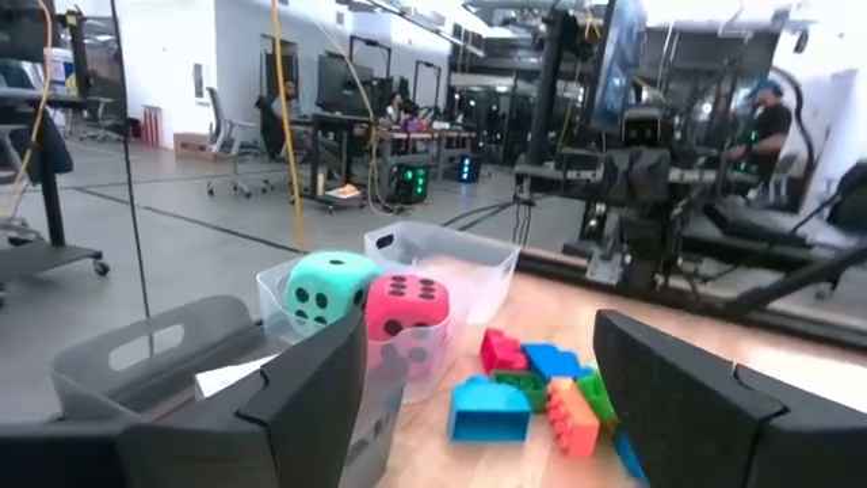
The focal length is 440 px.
the cyan dotted cube at column 332, row 275 L/R of the gripper ... Left
forward gap from the gripper tips along the tool axis to the cyan dotted cube at column 332, row 275 ... 304 mm
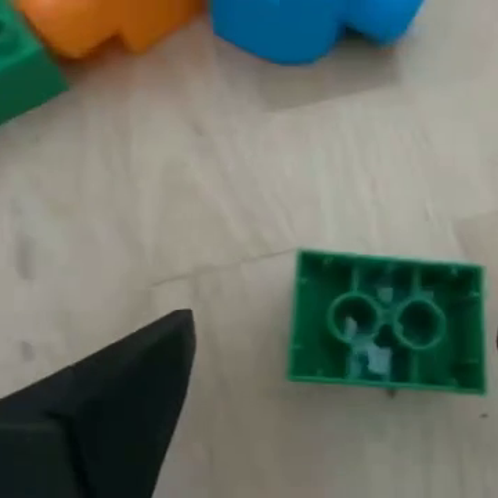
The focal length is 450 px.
the green brick at column 389, row 325 L/R of the gripper ... Right
